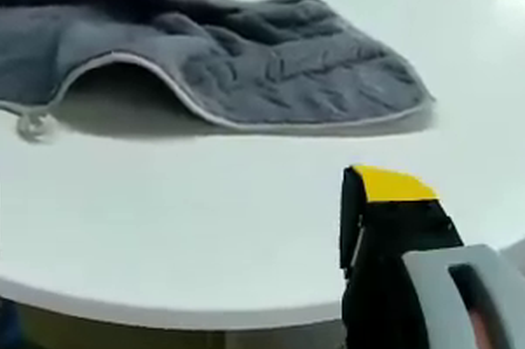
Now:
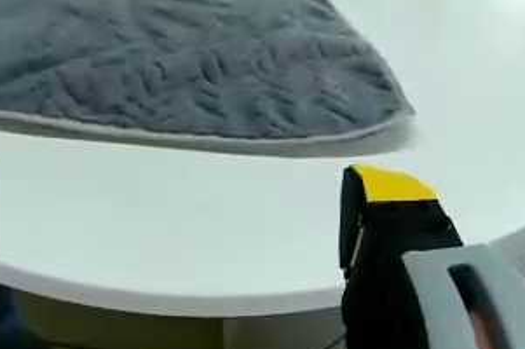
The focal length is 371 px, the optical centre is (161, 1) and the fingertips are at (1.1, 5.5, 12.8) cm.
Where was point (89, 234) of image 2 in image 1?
[91, 248]
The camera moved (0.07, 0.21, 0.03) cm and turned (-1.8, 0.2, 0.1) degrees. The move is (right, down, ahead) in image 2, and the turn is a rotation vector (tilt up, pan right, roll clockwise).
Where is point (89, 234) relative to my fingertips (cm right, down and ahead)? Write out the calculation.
Match in image 1: (91, 248)
Lens distortion: too large to triangulate
Depth by eye ≈ 14.0 cm
Right of the camera ≈ -3.2 cm
Down from the camera ≈ 10.5 cm
From the fingertips = (right, down, depth) − fingertips = (-3.2, 10.5, 14.0) − (1.1, 5.5, 12.8) = (-4.3, 5.0, 1.2) cm
Would the fingertips close on that exact spot? no
